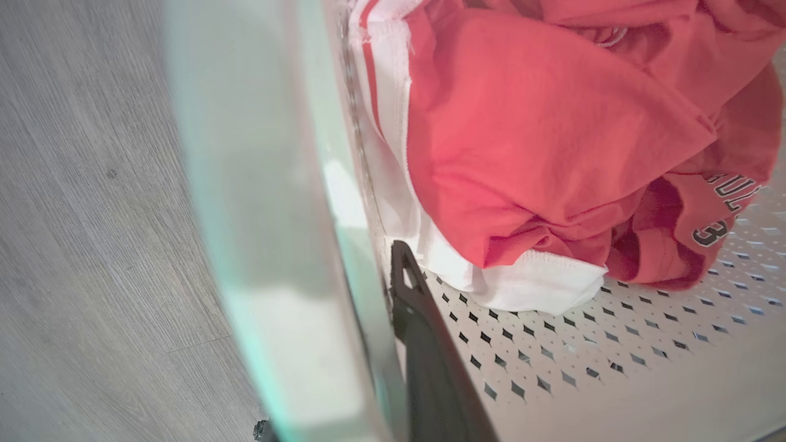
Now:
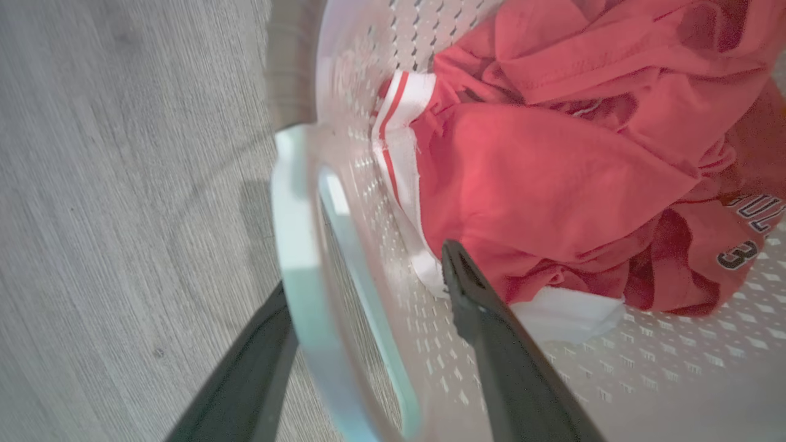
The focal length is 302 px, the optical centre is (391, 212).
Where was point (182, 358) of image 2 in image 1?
[133, 176]
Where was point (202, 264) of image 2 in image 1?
[144, 86]
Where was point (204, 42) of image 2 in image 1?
out of view
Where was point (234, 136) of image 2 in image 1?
out of view
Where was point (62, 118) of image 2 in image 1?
out of view
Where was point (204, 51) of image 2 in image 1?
out of view
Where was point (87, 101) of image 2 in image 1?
out of view
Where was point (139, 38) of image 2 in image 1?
out of view
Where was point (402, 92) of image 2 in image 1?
out of view
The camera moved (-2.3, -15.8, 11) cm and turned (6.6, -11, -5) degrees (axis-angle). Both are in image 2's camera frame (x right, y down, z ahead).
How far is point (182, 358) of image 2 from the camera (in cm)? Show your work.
In image 1: (133, 176)
Lens distortion: small
Without the rotation = (133, 176) rotated by (-6.6, 11, 5) degrees = (224, 196)
Disparity in y = 196 - 358 = -162 px
Pixels from centre = 196 - 212 = -16 px
Depth = (focal length * move down - pixels from centre * move ahead) / disparity = (302 * (-15.8) - (-16) * 11) / (-162) = (-4771.6 - (-176)) / (-162) = -4595.6 / (-162) = 28.4 cm
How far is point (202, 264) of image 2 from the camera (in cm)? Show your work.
In image 1: (144, 86)
Lens distortion: too large to triangulate
Depth by eye ≈ 25.4 cm
